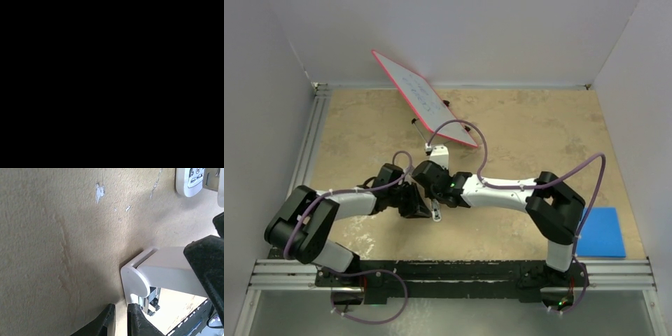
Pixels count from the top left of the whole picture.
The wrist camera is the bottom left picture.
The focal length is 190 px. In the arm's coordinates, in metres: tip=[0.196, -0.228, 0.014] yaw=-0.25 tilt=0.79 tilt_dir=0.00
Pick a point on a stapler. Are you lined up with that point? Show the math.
Stapler: pixel (151, 271)
Going straight down, the gripper lands at: (116, 302)
Error right in the image ≈ 0.007 m
Error up in the image ≈ 0.040 m
Image right, in the arm's axes = (cos(yaw), sin(yaw)) = (cos(-0.25), sin(-0.25)) = (0.969, -0.247)
Image up, in the arm's axes = (-sin(yaw), cos(yaw)) = (0.247, 0.969)
Move = error right * image right + error up * image up = 0.007 * (0.969, -0.247) + 0.040 * (0.247, 0.969) = (0.017, 0.037) m
Goal = tip + move = (0.196, -0.228) + (0.017, 0.037) = (0.213, -0.191) m
Distance to move = sqrt(0.017^2 + 0.037^2) = 0.041 m
Lined up (within 0.02 m)? 0.041 >= 0.02, so no
